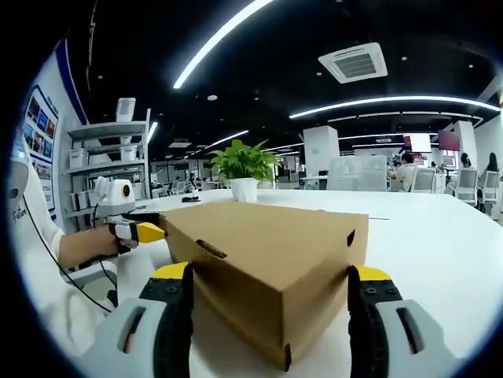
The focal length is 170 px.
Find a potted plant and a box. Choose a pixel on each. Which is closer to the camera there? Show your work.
Potted plant: at (244, 164), depth: about 81.6 cm
Box: at (271, 264), depth: about 8.3 cm
Depths: 8.3 < 81.6
Closer: box
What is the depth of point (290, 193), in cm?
109.1
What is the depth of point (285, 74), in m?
2.40
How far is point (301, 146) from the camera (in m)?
5.35
